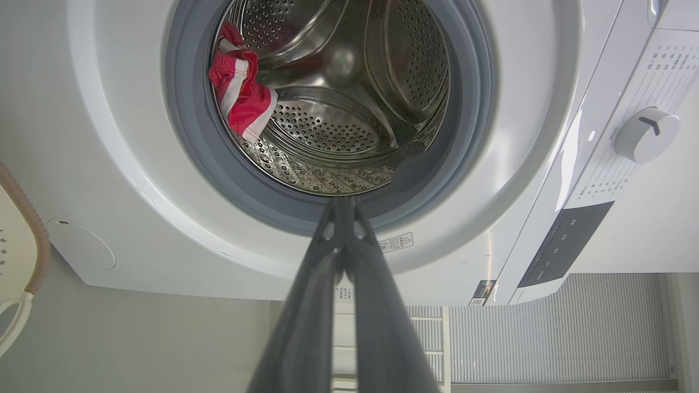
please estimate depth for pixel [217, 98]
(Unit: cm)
35.6cm
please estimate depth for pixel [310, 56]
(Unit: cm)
60.3cm
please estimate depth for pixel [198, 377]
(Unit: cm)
85.9cm
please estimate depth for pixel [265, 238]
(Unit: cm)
39.8cm
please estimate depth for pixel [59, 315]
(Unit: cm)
44.5cm
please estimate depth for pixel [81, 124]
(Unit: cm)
28.5cm
